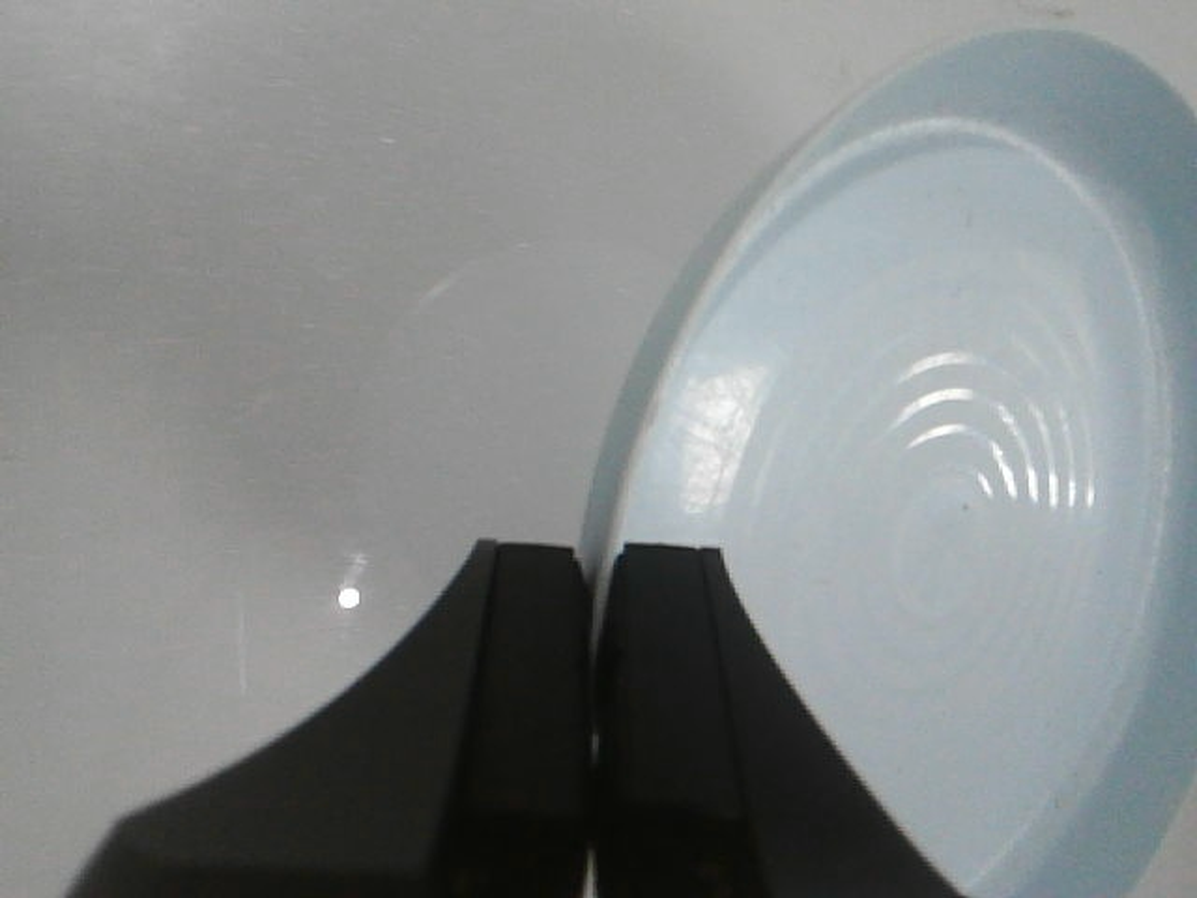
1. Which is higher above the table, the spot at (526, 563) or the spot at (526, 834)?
The spot at (526, 834)
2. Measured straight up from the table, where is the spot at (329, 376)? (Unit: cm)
0.0 centimeters
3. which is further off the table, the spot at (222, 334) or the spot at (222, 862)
The spot at (222, 862)
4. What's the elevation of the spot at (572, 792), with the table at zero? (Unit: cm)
18.0 centimeters
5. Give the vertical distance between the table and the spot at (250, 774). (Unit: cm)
17.4 centimeters
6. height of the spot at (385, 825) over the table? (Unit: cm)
18.3 centimeters
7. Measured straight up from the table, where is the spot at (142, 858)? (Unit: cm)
18.3 centimeters
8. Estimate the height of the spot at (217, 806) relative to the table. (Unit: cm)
17.8 centimeters
